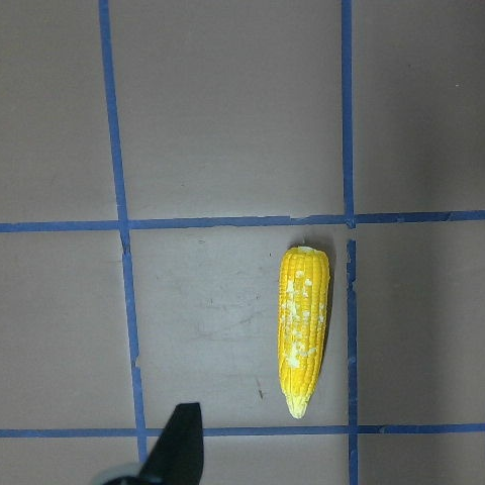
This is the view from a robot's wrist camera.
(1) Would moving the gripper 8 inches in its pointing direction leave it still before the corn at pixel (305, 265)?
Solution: yep
